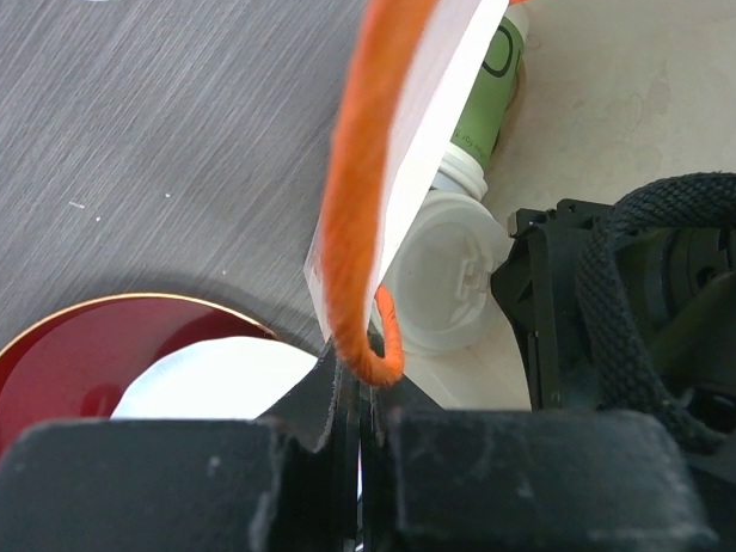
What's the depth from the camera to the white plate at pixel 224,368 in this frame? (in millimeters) 363 millimeters
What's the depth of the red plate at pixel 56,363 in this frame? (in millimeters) 374 millimeters
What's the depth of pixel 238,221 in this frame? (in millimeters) 373 millimeters
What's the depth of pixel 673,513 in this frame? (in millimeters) 30 millimeters
